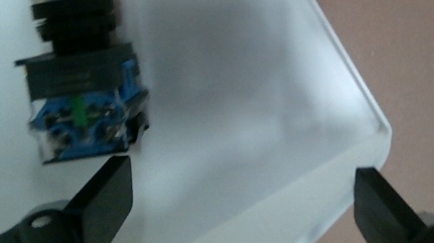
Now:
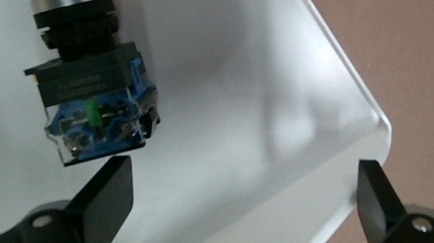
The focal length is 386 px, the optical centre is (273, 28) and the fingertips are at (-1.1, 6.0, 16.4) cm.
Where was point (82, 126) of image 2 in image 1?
[67, 124]
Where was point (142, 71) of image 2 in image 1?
[135, 74]
